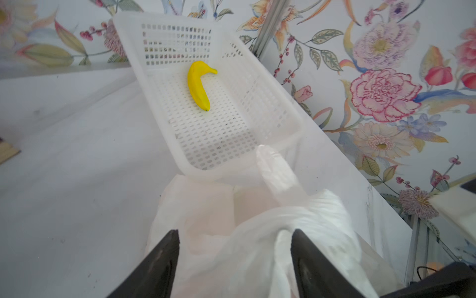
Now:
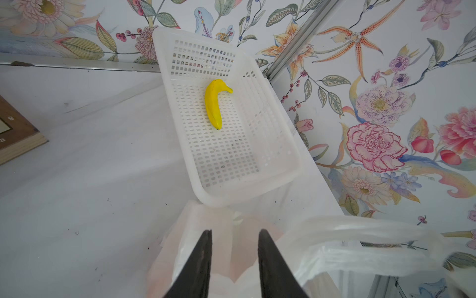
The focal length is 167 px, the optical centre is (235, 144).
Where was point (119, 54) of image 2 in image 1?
[89, 55]
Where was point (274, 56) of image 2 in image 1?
[256, 30]
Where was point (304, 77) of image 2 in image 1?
[292, 43]
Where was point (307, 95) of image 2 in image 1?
[299, 61]
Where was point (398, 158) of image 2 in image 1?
[412, 99]
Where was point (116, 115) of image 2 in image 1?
[93, 114]
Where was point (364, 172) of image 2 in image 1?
[377, 126]
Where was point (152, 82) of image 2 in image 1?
[128, 77]
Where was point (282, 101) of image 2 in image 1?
[275, 75]
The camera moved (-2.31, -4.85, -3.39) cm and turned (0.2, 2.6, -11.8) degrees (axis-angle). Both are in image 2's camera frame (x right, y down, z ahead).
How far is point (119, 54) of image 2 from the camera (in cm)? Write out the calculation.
In image 1: (89, 55)
Lens distortion: small, but non-square pixels can throw off triangulation
Depth by eye ≈ 39.0 cm
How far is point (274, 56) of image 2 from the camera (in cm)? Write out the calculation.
In image 1: (256, 30)
Lens distortion: small, but non-square pixels can throw off triangulation
Depth by eye ≈ 66.5 cm
